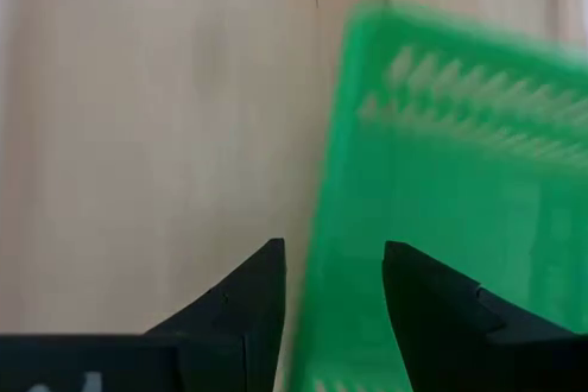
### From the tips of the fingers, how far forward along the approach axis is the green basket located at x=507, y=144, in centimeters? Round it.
7 cm.

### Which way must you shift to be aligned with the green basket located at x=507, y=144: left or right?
Right.

